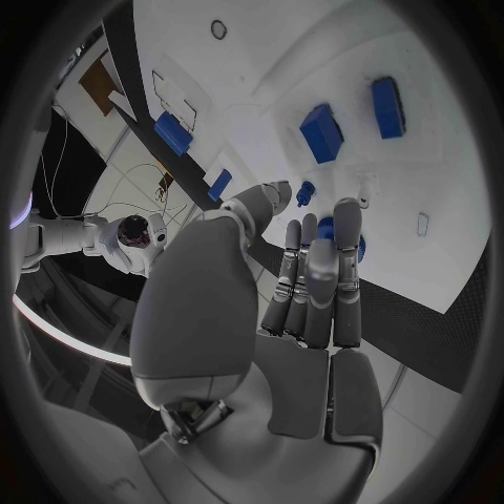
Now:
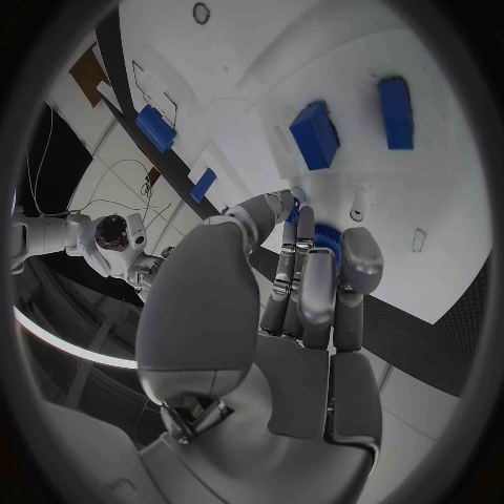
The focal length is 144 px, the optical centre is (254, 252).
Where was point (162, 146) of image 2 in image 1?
[179, 150]
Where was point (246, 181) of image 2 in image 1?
[260, 179]
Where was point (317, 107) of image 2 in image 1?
[322, 109]
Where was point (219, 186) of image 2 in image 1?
[235, 185]
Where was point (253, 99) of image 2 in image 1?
[266, 104]
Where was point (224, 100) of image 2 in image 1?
[239, 106]
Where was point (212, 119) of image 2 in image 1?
[228, 123]
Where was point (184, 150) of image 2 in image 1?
[200, 154]
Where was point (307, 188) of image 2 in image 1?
[316, 182]
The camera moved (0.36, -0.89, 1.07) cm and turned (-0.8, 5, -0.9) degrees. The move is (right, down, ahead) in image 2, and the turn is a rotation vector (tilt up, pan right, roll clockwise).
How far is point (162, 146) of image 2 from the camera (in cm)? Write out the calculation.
Match in image 1: (179, 150)
Lens distortion: too large to triangulate
Depth ≈ 15.9 cm
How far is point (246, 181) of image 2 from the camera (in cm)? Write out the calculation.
Match in image 1: (260, 179)
Lens distortion: too large to triangulate
Depth ≈ 15.8 cm
